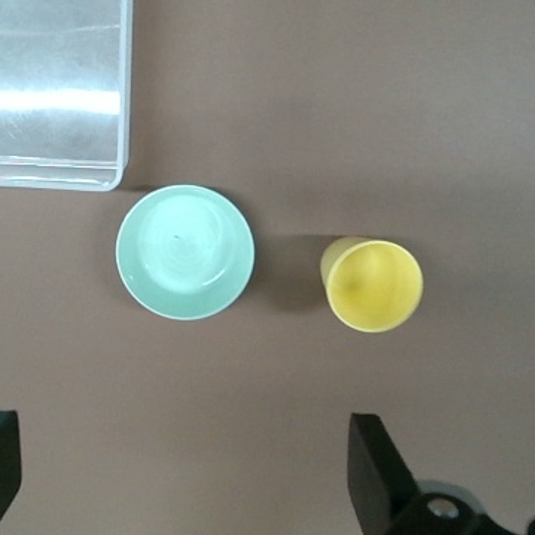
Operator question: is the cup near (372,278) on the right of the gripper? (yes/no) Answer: yes
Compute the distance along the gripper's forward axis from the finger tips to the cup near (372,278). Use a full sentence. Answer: The gripper's remaining advance to be level with the cup near (372,278) is 0.362 m.
